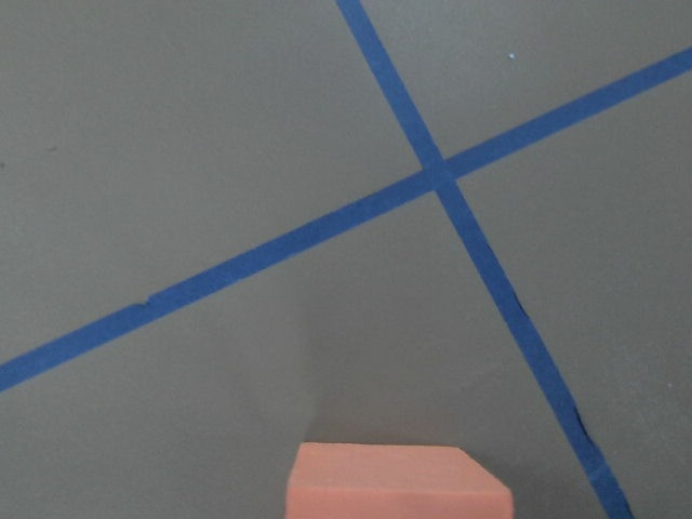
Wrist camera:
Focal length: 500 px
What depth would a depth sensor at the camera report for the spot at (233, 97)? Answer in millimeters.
217

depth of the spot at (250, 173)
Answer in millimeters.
212

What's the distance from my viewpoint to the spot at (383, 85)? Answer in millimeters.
221

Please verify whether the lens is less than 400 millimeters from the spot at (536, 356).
Yes.

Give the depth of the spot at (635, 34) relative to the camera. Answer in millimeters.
230

